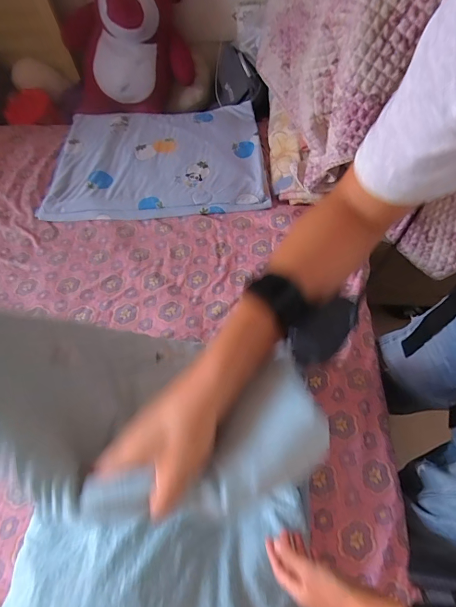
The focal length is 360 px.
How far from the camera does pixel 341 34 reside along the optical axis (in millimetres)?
731

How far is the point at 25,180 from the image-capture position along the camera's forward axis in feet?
3.719

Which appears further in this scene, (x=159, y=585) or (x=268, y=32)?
(x=268, y=32)

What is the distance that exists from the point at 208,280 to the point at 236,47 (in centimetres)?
94.8

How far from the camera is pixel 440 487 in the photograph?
22.11 inches

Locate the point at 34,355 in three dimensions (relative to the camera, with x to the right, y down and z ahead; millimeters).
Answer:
(-198, 53, 373)

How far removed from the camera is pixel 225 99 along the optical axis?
1425 millimetres

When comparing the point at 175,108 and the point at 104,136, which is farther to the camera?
the point at 175,108

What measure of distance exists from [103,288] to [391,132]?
2.451ft

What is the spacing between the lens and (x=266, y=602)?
1.559 feet

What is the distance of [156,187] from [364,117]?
0.570m

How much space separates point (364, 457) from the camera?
0.640 m

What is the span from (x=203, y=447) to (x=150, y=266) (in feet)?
2.268

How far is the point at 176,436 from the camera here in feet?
0.840

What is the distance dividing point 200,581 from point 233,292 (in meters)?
0.534

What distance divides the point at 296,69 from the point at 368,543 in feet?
3.631

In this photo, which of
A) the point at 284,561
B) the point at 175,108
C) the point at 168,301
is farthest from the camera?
the point at 175,108

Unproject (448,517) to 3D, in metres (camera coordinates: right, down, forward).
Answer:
(0.328, 0.318, 0.534)

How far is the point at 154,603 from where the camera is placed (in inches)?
17.79

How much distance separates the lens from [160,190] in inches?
40.49

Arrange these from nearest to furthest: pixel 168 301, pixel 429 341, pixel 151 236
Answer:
1. pixel 429 341
2. pixel 168 301
3. pixel 151 236

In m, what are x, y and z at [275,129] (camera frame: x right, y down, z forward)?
(0.136, -0.502, 1.053)

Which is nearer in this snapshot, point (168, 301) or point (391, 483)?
point (391, 483)
